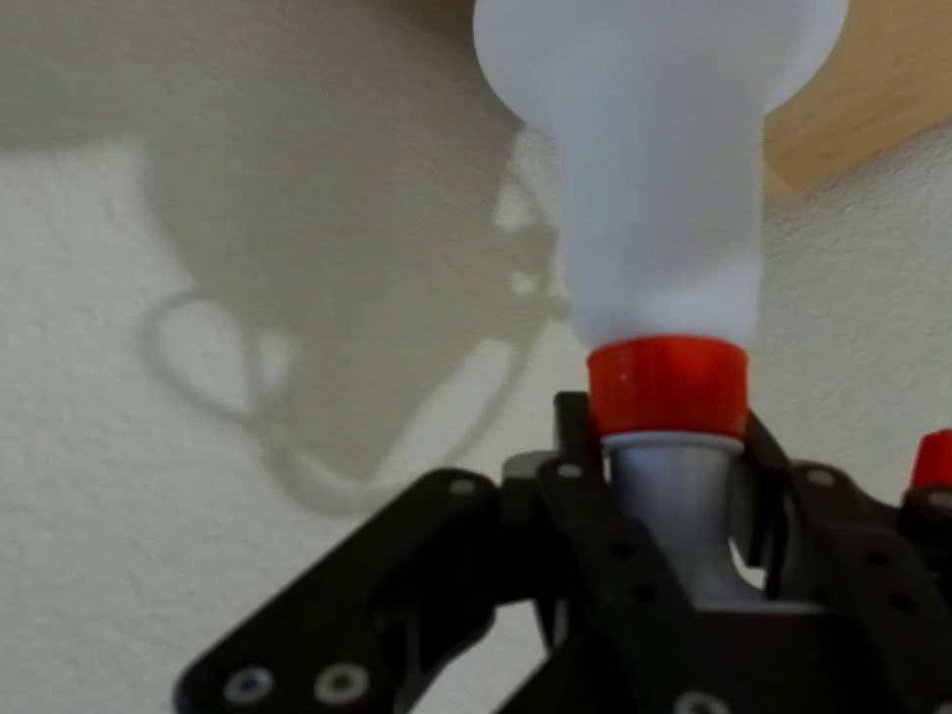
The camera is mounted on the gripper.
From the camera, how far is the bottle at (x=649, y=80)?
Roughly 0.151 meters.
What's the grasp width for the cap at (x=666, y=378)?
Roughly 0.019 meters.
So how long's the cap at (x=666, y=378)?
Roughly 0.032 meters.
